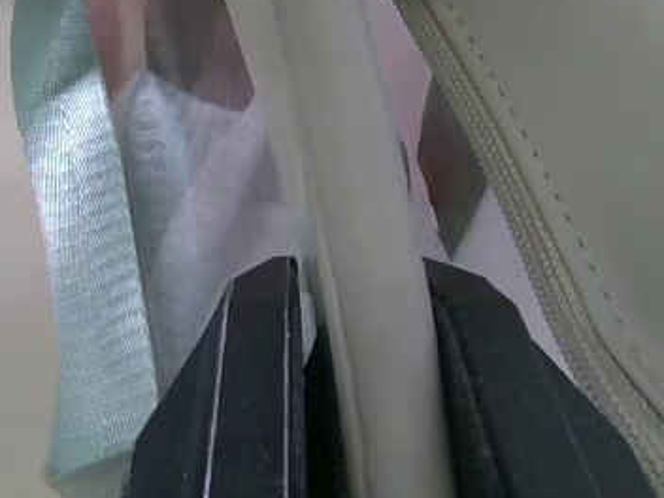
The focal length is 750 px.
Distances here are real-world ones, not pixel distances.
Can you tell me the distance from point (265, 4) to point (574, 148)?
46 millimetres

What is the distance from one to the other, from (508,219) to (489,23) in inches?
1.17

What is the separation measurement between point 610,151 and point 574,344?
0.03 meters

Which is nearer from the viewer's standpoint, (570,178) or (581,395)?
(581,395)

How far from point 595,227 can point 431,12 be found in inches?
1.53

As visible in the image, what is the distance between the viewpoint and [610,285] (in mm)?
95

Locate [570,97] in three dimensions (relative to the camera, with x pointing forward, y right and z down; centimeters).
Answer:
(10.3, 3.2, -2.1)

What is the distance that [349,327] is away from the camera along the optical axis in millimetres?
70

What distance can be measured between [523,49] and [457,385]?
2.30 inches

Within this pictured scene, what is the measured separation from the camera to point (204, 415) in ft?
0.20

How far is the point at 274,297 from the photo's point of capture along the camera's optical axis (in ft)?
0.24

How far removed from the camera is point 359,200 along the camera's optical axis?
0.07m

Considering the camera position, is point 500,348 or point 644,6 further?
point 644,6

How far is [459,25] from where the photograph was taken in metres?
0.11

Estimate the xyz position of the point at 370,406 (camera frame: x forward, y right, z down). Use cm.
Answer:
(6.8, 0.3, 1.4)

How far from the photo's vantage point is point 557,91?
0.10m

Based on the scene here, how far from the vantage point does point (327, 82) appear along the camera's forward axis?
0.255 ft

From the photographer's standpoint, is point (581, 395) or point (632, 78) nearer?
point (581, 395)

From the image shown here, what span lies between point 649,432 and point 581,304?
1.7 cm

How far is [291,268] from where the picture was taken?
0.08 m

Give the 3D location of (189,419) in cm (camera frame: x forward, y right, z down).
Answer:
(6.1, -1.2, 1.4)
